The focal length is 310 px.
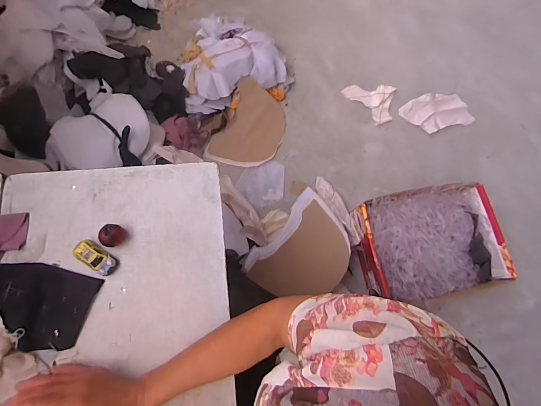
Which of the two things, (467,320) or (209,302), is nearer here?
(209,302)

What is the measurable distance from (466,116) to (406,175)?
1.071 ft

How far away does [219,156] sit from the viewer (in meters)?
0.996

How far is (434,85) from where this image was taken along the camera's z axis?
1122 millimetres

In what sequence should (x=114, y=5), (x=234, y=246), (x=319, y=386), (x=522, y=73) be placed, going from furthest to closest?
(x=522, y=73) → (x=114, y=5) → (x=234, y=246) → (x=319, y=386)

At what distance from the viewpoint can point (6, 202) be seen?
48.3 cm

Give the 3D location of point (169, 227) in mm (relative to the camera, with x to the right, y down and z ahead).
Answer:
(-161, 39, 496)

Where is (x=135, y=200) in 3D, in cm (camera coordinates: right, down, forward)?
(-21.8, -0.5, 50.3)

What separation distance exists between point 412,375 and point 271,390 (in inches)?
6.06

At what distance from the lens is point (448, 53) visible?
3.836 feet

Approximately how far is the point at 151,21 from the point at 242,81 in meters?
0.421

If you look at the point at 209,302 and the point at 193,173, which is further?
the point at 193,173

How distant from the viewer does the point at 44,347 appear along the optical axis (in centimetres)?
43.0

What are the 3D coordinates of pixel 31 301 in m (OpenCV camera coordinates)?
(-0.336, 0.139, 0.441)

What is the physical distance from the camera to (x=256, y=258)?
0.829 m

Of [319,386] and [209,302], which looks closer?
[319,386]

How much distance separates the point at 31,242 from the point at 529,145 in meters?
1.377

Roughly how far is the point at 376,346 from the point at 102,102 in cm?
94.0

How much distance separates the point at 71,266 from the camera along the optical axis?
18.26 inches

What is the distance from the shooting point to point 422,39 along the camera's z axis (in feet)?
3.853

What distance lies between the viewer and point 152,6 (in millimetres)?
1079

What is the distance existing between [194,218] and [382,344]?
0.355 metres

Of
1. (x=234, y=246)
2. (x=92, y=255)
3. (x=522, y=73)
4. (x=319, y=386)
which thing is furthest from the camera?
(x=522, y=73)
